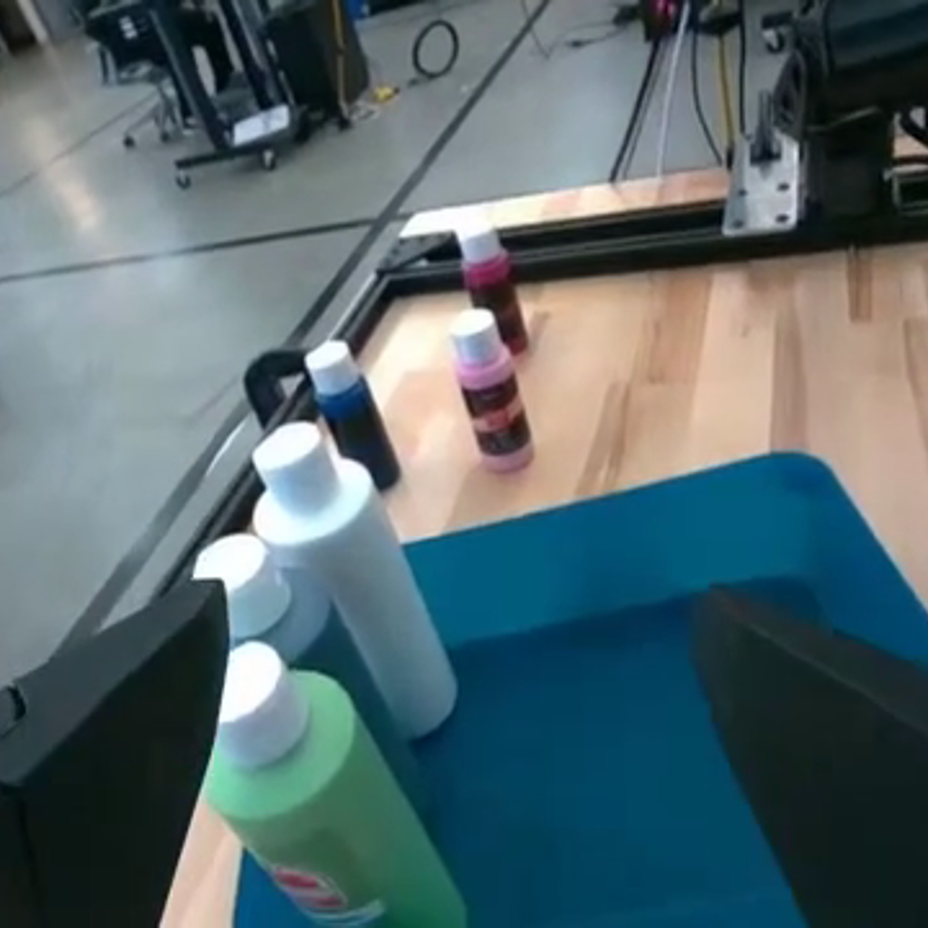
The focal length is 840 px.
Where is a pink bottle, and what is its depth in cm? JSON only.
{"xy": [485, 369], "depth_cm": 48.1}
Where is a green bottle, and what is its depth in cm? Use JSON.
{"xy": [302, 787], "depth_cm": 22.8}
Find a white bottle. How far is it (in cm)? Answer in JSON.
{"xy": [323, 527], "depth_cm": 31.1}
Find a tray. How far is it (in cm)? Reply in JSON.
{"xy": [594, 828], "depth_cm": 33.3}
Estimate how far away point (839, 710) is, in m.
0.077
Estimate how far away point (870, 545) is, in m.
0.318
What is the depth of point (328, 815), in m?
0.233
